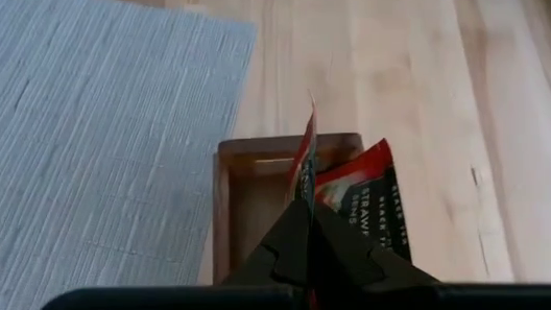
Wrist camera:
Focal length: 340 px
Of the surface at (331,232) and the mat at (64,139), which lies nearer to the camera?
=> The surface at (331,232)
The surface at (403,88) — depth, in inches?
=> 9.7 inches
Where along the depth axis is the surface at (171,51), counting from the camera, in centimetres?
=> 25.5 centimetres
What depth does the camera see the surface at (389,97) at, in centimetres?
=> 24.3 centimetres
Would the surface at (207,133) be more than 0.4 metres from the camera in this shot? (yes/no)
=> No
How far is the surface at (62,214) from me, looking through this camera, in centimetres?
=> 20.9 centimetres
